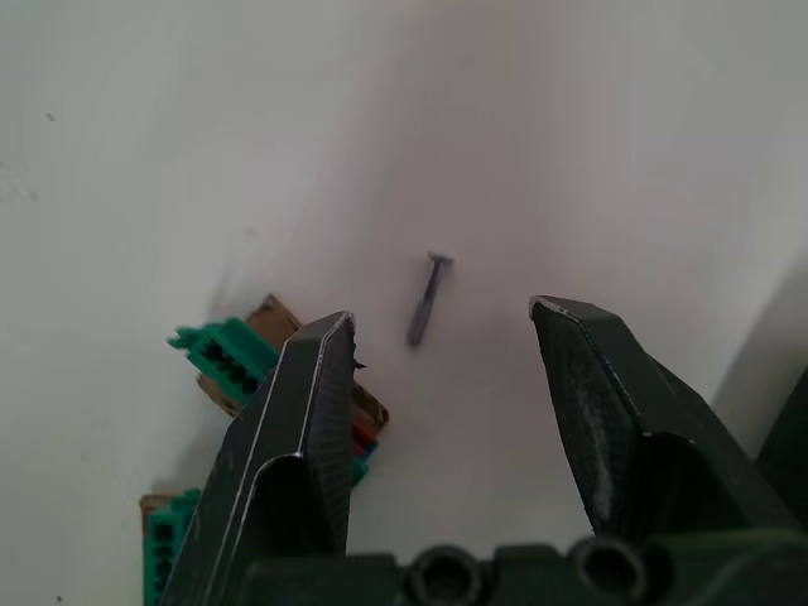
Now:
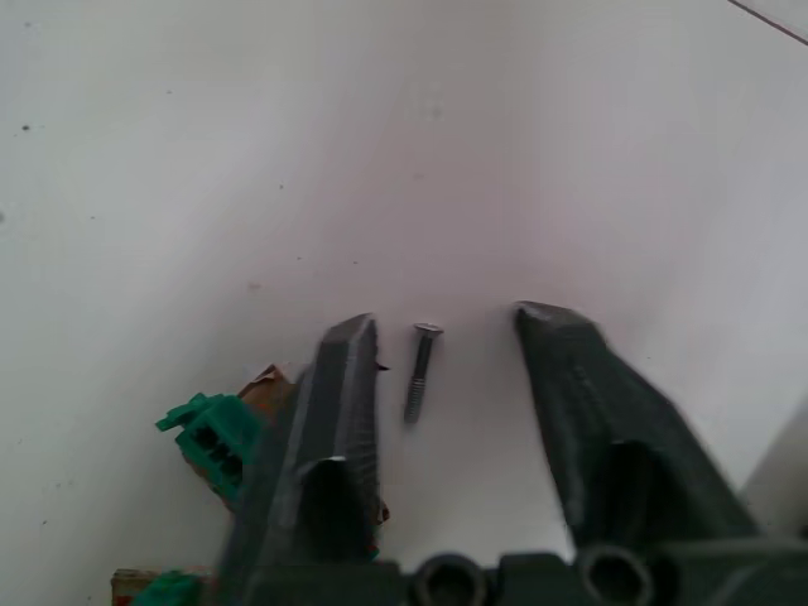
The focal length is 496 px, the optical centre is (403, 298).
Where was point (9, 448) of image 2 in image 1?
[48, 403]
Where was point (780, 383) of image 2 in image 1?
[738, 282]
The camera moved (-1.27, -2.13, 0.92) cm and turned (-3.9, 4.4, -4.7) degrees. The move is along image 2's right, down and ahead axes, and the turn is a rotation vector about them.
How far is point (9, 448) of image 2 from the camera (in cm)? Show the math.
Match in image 1: (48, 403)
Lens distortion: small
Corrected for the turn = (48, 403) rotated by (3.9, -4.4, 4.7) degrees = (-15, 341)
Shift in y = 341 - 448 = -107 px
Pixels from centre = 341 - 298 = 43 px
Depth = (focal length * move down - pixels from centre * move ahead) / shift = (496 * (-2.13) - 43 * 0.92) / (-107) = (-1056.48 - 39.56) / (-107) = -1096.04 / (-107) = 10.2 cm
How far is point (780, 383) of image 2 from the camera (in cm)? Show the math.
Match in image 1: (738, 282)
Lens distortion: small
Corrected for the turn = (738, 282) rotated by (3.9, -4.4, 4.7) degrees = (687, 274)
Shift in y = 274 - 383 = -109 px
Pixels from centre = 274 - 298 = -24 px
Depth = (focal length * move down - pixels from centre * move ahead) / shift = (496 * (-2.13) - (-24) * 0.92) / (-109) = (-1056.48 - (-22.08)) / (-109) = -1034.4 / (-109) = 9.5 cm
